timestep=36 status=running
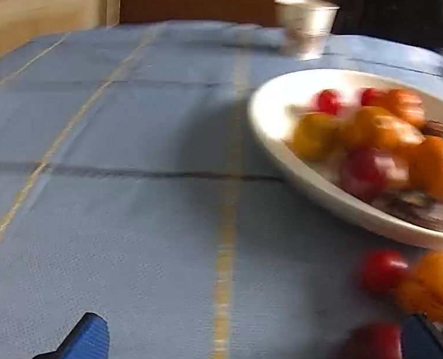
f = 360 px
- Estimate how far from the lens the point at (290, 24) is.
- 47.2 cm.
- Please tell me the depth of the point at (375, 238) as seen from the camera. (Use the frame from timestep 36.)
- 21.6 cm.
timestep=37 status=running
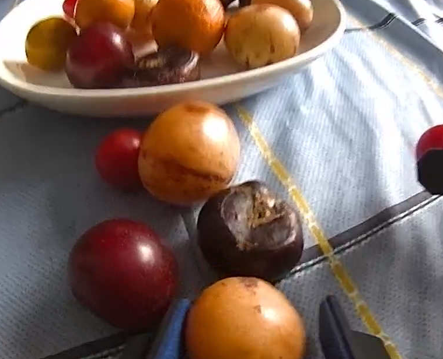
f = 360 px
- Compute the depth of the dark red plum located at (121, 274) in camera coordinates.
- 10.6 cm.
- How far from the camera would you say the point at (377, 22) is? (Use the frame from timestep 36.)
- 111.4 cm.
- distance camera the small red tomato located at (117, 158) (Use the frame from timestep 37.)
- 14.9 cm.
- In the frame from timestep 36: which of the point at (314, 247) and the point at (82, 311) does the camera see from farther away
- The point at (314, 247).
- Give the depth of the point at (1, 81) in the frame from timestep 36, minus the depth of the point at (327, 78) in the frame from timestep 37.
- 18.0 cm.
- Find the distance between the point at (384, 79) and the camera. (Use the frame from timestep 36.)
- 36.3 cm.
